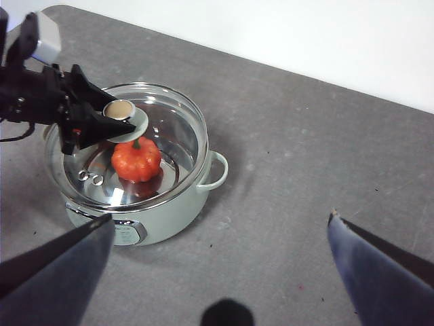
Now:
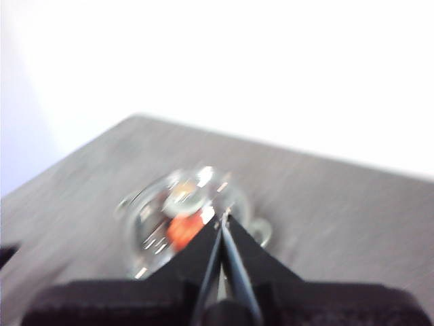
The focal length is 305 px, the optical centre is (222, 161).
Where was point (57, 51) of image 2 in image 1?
out of view
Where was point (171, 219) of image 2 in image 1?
[113, 145]
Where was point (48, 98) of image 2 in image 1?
out of view
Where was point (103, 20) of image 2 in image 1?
out of view
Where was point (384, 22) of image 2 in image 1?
out of view
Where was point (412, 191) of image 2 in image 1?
[370, 110]
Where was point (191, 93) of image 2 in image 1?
out of view
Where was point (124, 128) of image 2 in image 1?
hidden
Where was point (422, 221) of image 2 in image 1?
[377, 142]
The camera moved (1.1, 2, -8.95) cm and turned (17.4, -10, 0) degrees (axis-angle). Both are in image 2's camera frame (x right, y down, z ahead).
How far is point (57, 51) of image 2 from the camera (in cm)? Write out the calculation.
Match in image 1: out of view, so can't triangulate
Depth: about 113.1 cm
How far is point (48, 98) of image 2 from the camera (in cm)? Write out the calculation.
Match in image 1: out of view, so can't triangulate
Depth: about 108.1 cm
